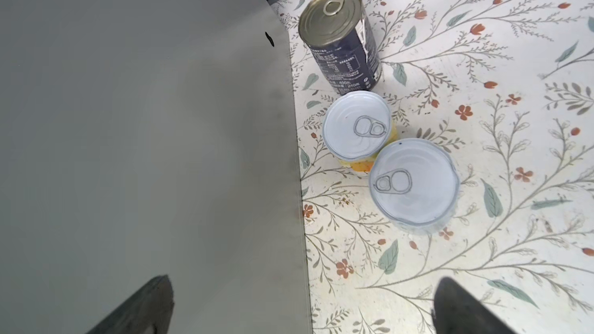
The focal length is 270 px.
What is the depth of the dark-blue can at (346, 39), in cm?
29.1
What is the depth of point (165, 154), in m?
0.173
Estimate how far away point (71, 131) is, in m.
0.127
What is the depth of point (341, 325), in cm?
27.4
